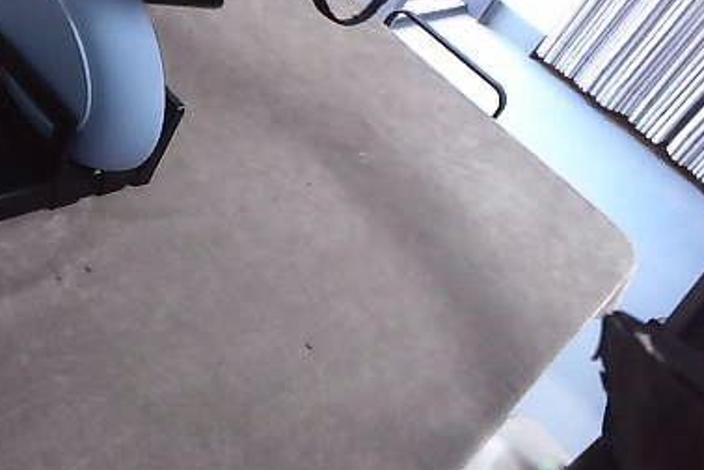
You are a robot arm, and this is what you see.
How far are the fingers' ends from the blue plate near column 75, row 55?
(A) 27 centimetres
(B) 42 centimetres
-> (B) 42 centimetres
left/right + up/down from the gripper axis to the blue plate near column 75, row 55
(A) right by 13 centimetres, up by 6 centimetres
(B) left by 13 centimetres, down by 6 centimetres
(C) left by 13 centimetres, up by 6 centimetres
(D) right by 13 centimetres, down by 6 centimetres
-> (B) left by 13 centimetres, down by 6 centimetres
